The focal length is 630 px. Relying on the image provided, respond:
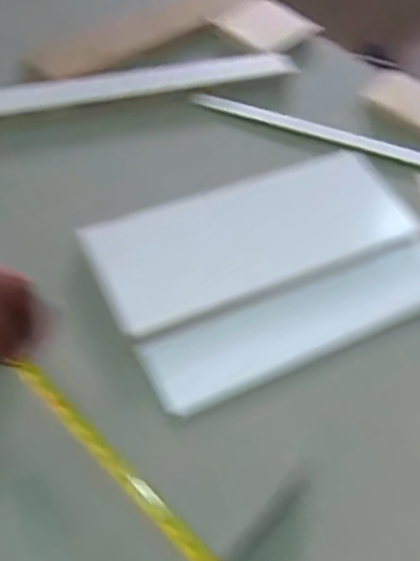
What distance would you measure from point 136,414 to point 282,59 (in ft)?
2.18

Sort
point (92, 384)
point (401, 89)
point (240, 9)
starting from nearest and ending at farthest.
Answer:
1. point (92, 384)
2. point (401, 89)
3. point (240, 9)

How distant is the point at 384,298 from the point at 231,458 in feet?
0.86

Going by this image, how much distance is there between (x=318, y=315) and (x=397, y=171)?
29.7 cm

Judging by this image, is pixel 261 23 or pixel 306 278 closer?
pixel 306 278

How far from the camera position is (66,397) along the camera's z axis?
0.63m

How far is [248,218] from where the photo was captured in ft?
2.86

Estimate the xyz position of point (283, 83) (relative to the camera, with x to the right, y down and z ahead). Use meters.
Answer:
(0.120, -0.319, 1.009)

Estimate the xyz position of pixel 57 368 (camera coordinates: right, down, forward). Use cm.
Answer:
(-15.4, 8.9, 64.4)

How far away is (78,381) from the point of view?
63.6cm

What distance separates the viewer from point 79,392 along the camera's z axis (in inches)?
24.88

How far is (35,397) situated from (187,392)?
0.15m

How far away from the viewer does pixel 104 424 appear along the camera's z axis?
0.62 meters

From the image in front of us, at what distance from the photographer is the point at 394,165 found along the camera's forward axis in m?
0.89

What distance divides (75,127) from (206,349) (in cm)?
44.3

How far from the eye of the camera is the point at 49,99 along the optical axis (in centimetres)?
92.9

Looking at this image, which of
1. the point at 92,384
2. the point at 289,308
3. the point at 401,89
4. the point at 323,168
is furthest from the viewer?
the point at 401,89

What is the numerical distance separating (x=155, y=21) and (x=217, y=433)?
0.69 meters

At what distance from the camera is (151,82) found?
95.8 cm

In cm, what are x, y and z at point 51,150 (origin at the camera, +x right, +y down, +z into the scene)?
(-23.2, -19.0, 91.5)

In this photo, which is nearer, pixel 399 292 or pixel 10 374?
pixel 10 374

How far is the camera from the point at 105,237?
77.7cm
